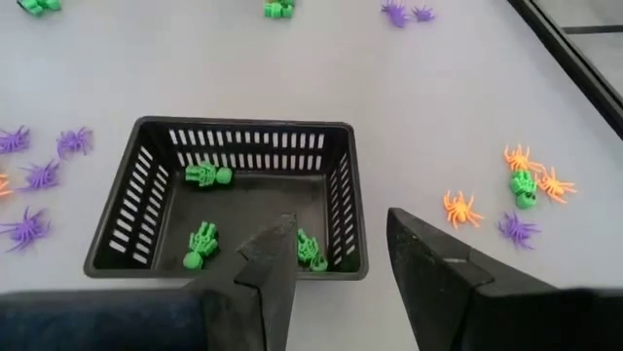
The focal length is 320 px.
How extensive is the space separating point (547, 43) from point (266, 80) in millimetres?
344

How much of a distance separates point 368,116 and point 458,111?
9.4 cm

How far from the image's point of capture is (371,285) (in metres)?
0.224

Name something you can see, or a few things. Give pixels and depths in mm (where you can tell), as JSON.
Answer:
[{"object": "table", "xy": [195, 67], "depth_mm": 327}, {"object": "black mesh basket", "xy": [238, 136]}]

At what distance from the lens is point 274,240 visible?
0.079 metres

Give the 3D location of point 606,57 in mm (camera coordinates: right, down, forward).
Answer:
(1695, -660, 1790)

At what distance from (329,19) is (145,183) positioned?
0.290m

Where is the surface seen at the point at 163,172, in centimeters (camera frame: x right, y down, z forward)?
(-11.3, -0.1, 24.2)

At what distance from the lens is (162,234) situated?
23.1cm

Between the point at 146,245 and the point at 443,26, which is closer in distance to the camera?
the point at 146,245

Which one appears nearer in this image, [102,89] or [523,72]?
[102,89]

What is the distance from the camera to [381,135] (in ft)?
0.971

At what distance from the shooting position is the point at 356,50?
35.8cm

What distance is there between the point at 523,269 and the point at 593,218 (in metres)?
0.087

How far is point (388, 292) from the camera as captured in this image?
0.729 ft

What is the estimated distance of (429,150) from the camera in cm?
29.0

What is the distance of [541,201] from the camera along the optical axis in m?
0.268
